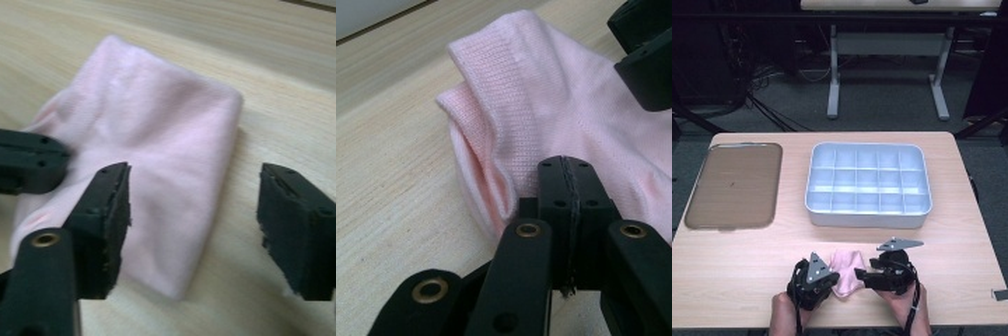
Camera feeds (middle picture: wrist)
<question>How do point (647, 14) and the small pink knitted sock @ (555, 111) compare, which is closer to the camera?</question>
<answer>the small pink knitted sock @ (555, 111)</answer>
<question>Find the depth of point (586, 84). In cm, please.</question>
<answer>10.3 cm</answer>
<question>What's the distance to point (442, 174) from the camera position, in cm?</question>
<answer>12.7 cm</answer>
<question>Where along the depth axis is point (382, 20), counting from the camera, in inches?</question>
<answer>6.7 in</answer>
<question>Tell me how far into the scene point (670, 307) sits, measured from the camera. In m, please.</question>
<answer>0.046 m</answer>
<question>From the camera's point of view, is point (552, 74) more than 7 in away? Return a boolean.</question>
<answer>false</answer>
